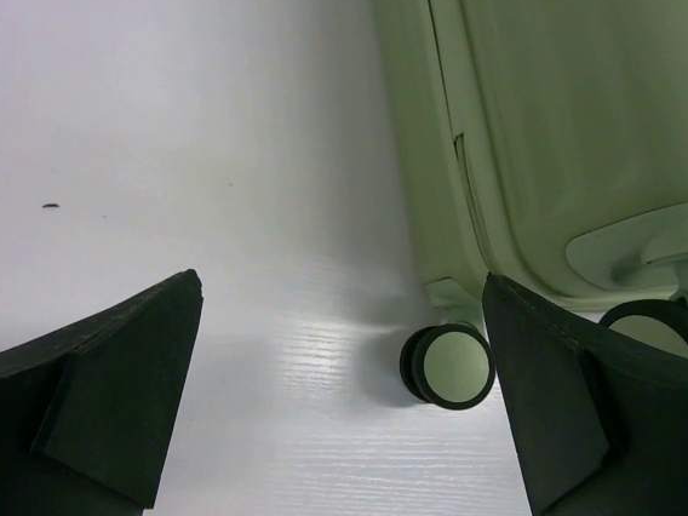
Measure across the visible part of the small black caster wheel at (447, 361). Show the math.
Real size ~ 5.3 cm
Endpoints: (447, 324), (447, 408)
Apparent size = 408 - 324 = 84 px
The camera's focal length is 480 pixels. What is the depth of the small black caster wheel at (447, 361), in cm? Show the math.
Depth = focal length * real size / apparent size = 480 * 5.3 / 84 = 30.3 cm
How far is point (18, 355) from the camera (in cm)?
8.3
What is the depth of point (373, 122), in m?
0.398
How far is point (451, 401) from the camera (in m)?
0.301
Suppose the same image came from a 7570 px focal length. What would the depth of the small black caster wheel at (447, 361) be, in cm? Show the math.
Depth = focal length * real size / apparent size = 7570 * 5.3 / 84 = 477.6 cm
